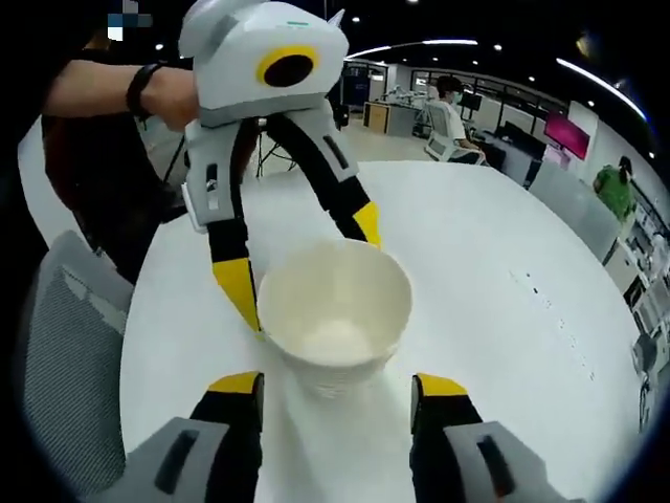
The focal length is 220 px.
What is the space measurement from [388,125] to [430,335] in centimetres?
468.9

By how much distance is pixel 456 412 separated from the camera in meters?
0.062

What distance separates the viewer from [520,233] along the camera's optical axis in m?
0.365

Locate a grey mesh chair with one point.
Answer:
(63, 367)

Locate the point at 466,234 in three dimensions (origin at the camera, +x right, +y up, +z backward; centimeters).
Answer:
(22.9, 6.2, -33.7)

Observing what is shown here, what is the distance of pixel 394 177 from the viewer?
1.590 ft

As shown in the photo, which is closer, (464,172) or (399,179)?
(399,179)

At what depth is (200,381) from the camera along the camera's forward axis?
0.531 feet

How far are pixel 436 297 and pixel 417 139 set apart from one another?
5.015 metres

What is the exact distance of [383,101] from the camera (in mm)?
3899

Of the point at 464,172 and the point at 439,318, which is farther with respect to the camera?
the point at 464,172

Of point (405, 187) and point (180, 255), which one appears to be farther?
point (405, 187)

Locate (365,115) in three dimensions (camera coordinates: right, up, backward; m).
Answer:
(0.658, 3.388, -3.988)

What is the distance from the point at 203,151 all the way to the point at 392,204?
1.144 ft

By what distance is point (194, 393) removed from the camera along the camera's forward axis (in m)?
0.152

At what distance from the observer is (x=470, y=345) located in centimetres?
19.7

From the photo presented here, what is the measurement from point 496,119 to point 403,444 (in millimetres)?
5483

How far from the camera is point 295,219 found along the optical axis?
344 millimetres
